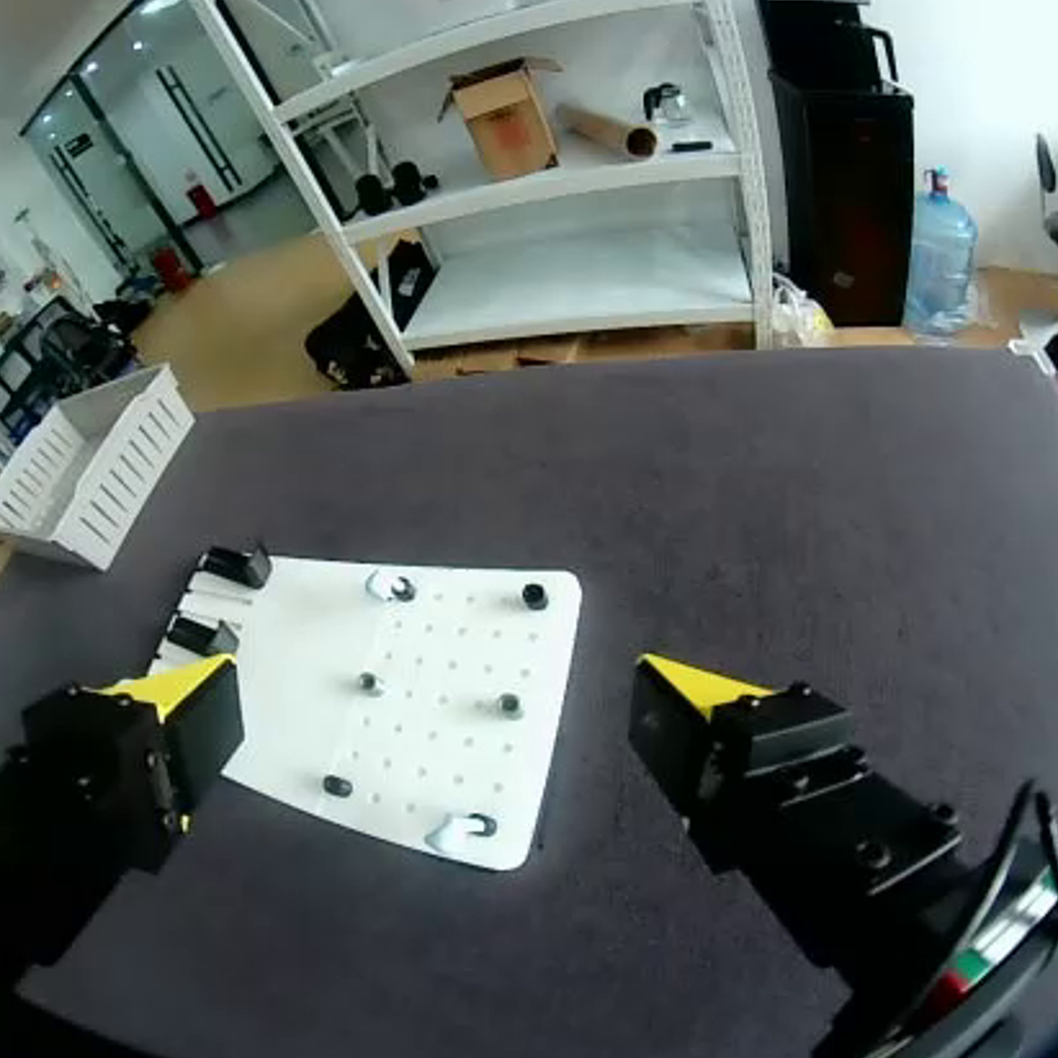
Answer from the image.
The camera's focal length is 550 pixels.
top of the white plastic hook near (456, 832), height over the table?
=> 16 mm.
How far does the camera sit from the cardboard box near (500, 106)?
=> 1036 mm.
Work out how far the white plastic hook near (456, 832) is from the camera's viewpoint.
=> 215 mm.
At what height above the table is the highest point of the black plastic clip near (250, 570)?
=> 35 mm.
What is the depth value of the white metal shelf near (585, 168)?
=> 1122 mm.
